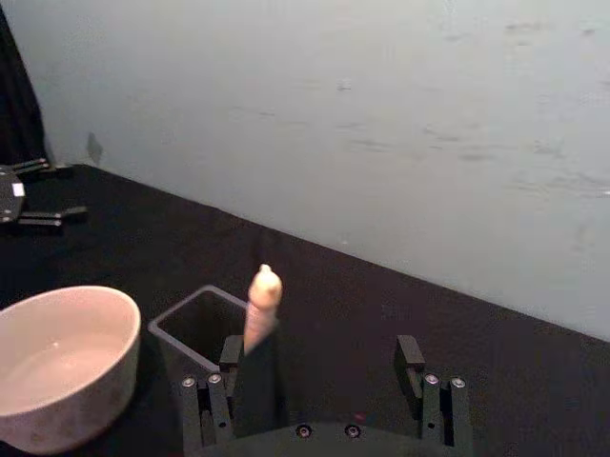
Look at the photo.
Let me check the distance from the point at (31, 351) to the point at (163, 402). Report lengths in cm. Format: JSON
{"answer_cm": 12.6}

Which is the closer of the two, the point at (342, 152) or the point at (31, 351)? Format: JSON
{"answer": "point at (31, 351)"}

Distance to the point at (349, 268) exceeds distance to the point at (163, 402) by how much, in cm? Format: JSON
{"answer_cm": 17.7}

